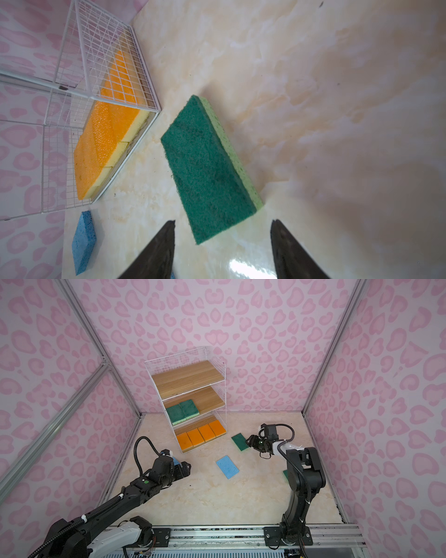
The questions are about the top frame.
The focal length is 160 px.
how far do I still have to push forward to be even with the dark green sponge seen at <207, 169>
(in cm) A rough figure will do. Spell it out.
Five centimetres.
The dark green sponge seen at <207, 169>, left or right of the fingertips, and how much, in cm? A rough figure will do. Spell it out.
Left by one centimetre.
